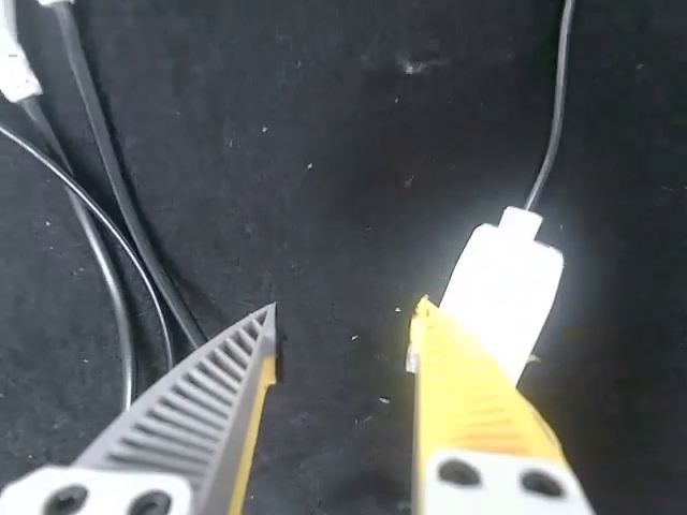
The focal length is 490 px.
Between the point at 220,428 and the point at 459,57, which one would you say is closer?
the point at 220,428

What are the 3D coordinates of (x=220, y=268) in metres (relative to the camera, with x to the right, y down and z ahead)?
(-0.036, 0.005, 0.159)

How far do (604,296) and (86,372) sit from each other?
176 millimetres

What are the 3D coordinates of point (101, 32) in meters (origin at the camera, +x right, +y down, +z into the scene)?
(-0.066, -0.063, 0.142)

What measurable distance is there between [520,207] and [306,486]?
0.404 feet

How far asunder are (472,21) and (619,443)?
0.15 meters

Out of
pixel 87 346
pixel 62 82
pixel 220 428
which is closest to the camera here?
pixel 220 428

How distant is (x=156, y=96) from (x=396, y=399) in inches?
4.95

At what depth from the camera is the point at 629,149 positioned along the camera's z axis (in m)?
0.15

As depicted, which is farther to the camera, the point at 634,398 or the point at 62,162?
the point at 634,398

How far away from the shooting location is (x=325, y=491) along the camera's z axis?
179 mm

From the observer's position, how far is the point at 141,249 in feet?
0.51

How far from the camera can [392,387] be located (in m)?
0.17

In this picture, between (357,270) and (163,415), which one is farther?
(357,270)

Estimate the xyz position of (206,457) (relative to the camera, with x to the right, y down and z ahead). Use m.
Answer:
(-0.021, 0.034, 0.081)

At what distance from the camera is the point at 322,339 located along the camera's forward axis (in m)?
0.17

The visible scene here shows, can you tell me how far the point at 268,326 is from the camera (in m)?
0.12

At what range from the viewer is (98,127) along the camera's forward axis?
0.15m

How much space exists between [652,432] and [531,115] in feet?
0.40

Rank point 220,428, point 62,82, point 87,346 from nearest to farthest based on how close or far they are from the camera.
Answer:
point 220,428 → point 62,82 → point 87,346

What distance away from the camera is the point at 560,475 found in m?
0.07

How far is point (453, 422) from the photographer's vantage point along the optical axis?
0.293ft

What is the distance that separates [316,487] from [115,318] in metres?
0.09
